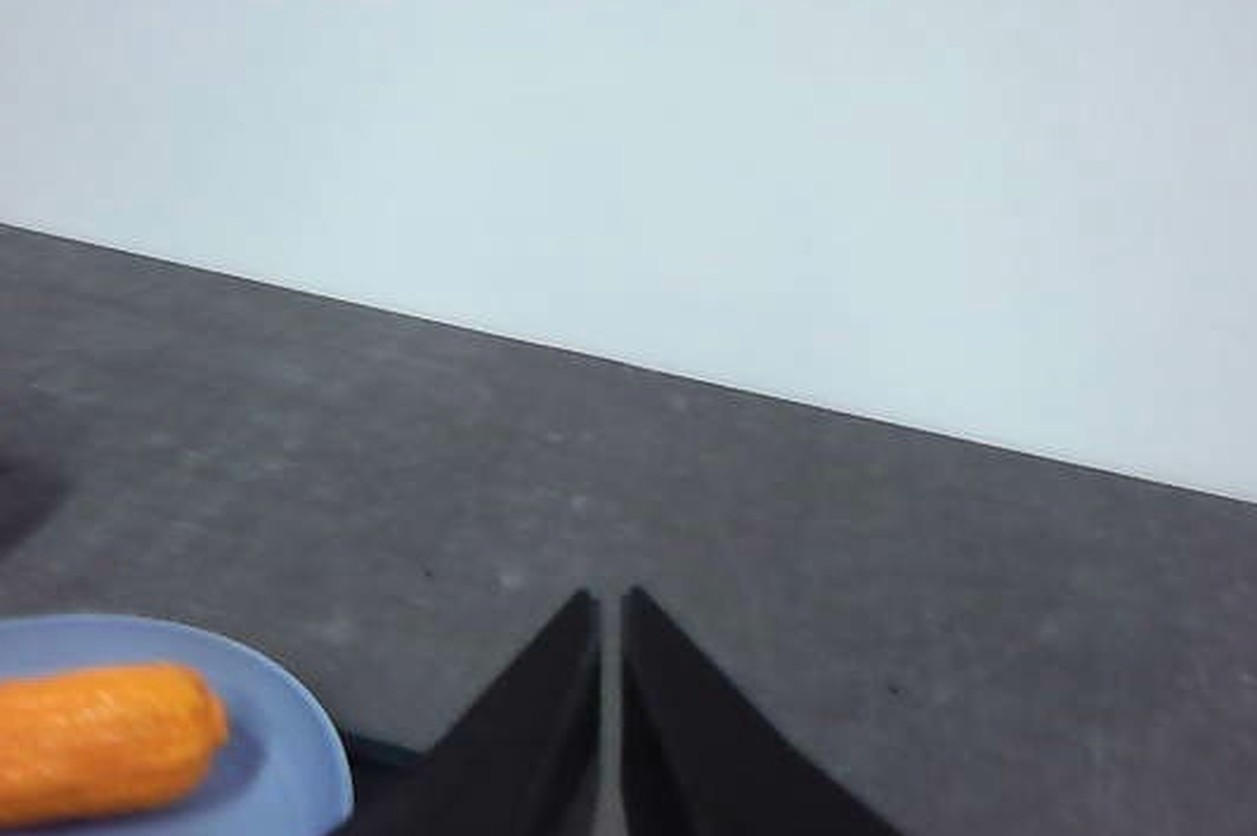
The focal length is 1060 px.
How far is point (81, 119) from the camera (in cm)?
75.5
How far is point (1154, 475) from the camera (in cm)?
70.8
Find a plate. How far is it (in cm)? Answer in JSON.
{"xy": [279, 787], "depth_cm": 37.6}
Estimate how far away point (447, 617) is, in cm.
48.5
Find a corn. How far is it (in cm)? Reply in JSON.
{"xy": [100, 740], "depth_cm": 34.4}
